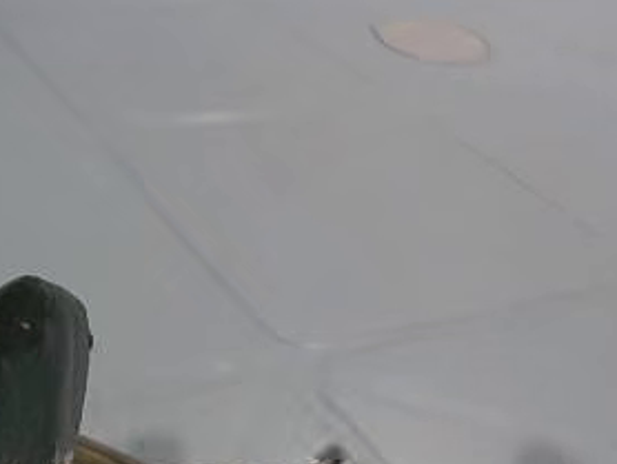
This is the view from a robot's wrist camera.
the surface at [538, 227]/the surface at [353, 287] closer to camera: The surface at [353, 287].
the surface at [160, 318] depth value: 0.211 m.
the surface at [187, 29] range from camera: 0.366 m.
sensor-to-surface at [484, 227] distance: 0.263 m.
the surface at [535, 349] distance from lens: 0.217 m.
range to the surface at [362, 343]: 0.212 m.
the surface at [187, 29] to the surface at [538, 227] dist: 0.172 m.
